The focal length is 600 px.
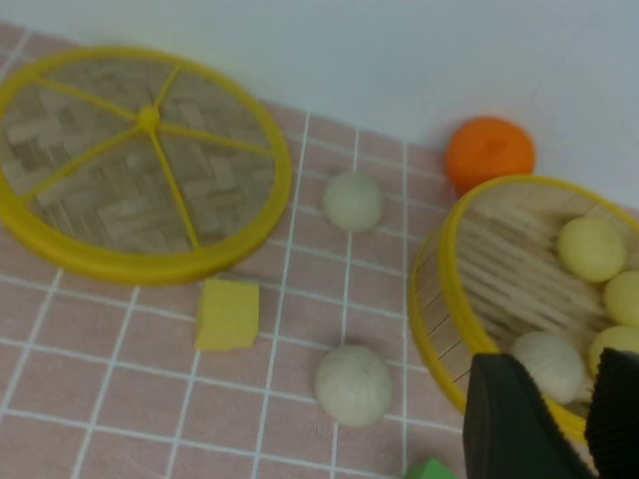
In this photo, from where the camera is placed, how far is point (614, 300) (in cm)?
47.4

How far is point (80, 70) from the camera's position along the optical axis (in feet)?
1.52

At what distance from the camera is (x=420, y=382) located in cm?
43.0

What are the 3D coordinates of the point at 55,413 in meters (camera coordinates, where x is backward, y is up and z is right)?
(-0.346, -0.100, -0.151)

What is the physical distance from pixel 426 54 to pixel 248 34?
5.80 inches

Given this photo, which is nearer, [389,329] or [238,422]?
[238,422]

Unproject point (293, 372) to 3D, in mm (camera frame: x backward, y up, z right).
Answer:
(-405, -90, -17)

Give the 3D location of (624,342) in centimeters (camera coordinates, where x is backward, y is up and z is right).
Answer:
(-44.3, -7.7, 22.5)

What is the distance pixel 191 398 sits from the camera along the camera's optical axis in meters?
0.37

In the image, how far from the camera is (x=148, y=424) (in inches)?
14.09

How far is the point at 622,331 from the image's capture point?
0.45 metres

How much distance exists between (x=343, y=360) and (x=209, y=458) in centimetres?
10.0

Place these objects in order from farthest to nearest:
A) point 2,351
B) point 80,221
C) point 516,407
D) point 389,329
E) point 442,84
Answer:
point 442,84, point 389,329, point 80,221, point 2,351, point 516,407

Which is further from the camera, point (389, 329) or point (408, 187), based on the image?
point (408, 187)

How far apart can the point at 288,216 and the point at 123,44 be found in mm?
209

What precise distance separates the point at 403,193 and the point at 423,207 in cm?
2.1

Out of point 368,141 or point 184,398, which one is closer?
point 184,398

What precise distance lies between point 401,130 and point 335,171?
0.09m

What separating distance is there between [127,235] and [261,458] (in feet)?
0.56

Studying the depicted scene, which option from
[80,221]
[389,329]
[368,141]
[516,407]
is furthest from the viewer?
[368,141]

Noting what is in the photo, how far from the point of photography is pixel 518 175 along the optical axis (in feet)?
1.70

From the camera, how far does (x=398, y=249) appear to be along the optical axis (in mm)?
494

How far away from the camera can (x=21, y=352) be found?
360 mm
